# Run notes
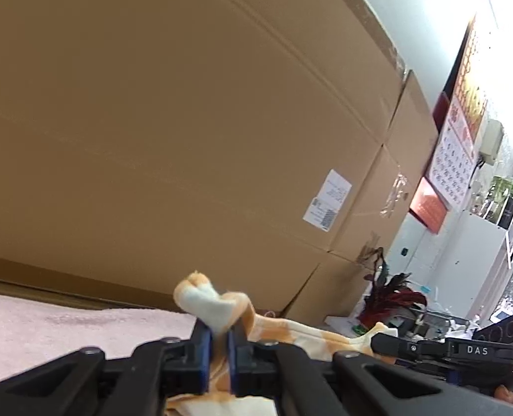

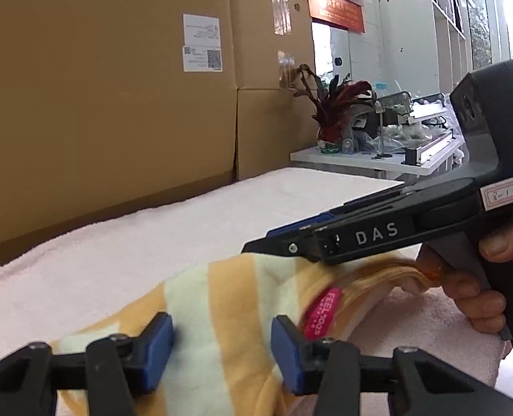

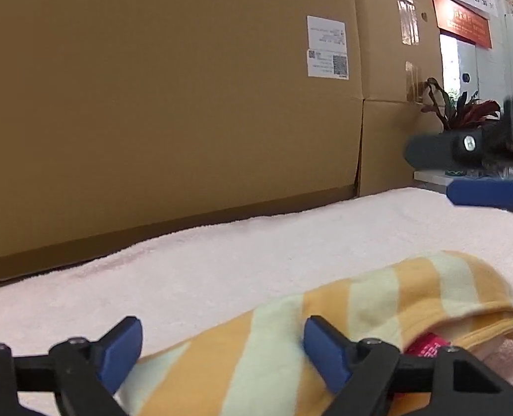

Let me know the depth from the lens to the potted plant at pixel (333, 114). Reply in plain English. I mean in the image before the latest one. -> The camera is 0.73 m from the potted plant at pixel (333, 114).
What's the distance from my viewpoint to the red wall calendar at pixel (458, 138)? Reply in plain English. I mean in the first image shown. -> About 0.95 m.
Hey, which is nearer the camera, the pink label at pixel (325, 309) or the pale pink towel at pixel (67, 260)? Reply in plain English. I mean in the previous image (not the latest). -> The pink label is closer to the camera.
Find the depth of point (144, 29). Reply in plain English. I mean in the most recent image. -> Roughly 0.36 m.
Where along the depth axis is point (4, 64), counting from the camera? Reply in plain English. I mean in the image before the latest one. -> It's roughly 0.31 m from the lens.
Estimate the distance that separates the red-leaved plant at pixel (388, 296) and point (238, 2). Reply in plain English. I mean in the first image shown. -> Around 0.64 m, point to point.
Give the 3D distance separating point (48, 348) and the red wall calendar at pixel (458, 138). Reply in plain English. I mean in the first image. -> About 1.08 m apart.
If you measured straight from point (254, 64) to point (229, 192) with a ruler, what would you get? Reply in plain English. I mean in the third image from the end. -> Best guess: 0.16 m.
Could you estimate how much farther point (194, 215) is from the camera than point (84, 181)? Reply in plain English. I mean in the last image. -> Around 0.08 m, I think.
